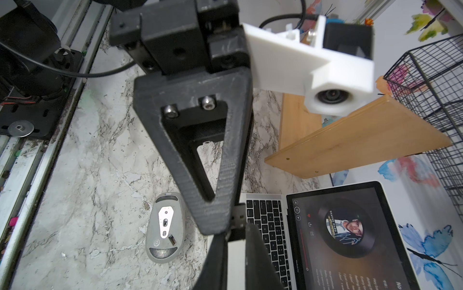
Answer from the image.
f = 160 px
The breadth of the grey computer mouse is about sixty-four millimetres.
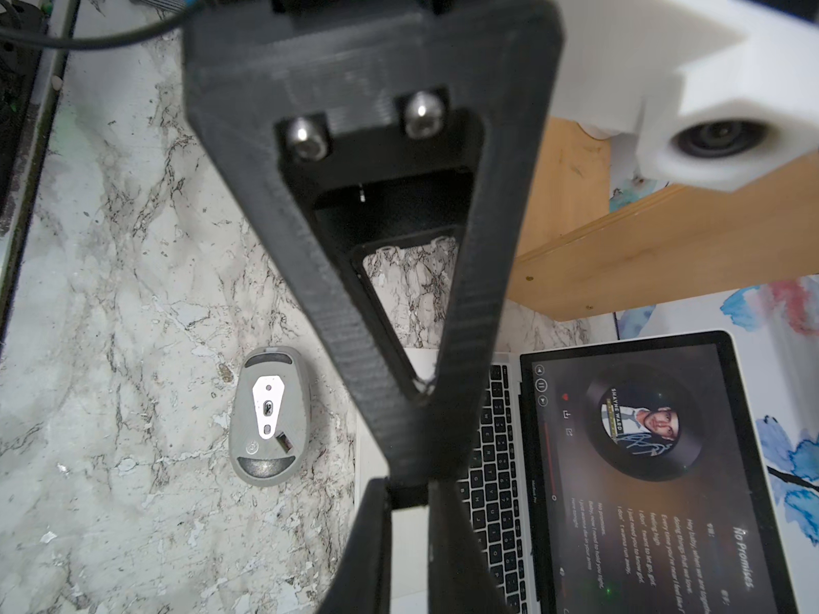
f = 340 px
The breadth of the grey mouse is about sixty-three millimetres.
